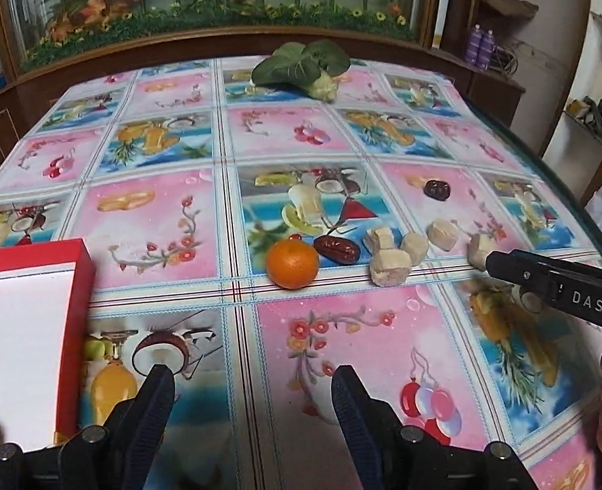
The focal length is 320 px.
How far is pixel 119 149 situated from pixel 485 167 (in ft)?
1.474

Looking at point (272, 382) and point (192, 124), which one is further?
point (192, 124)

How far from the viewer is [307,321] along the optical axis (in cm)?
18.8

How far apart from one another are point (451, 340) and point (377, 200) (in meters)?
0.137

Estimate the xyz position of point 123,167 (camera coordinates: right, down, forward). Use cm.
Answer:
(-17.5, -8.4, 28.4)

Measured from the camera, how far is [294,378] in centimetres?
16.1

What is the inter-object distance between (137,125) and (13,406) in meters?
0.346

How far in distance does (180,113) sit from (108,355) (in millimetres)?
330

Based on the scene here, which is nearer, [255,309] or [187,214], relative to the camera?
[255,309]

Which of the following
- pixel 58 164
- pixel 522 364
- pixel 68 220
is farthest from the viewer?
pixel 58 164

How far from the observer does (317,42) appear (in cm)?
40.6

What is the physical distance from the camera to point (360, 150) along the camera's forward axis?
1.109ft

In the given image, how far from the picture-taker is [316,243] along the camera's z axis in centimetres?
22.2

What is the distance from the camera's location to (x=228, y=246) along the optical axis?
22.3 cm

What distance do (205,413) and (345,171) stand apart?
242 millimetres

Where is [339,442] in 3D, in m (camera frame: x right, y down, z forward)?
(0.023, 0.097, 0.139)

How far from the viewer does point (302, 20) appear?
109.9 centimetres

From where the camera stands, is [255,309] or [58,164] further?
[58,164]

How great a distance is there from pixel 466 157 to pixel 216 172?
1.045 ft

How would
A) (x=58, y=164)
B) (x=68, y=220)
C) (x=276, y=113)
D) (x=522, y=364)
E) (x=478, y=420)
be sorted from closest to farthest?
(x=478, y=420), (x=522, y=364), (x=68, y=220), (x=58, y=164), (x=276, y=113)

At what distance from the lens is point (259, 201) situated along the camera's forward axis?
0.260 meters

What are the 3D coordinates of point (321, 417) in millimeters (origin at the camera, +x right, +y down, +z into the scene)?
(13, 87, 148)

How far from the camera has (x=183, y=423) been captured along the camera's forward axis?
0.135 meters
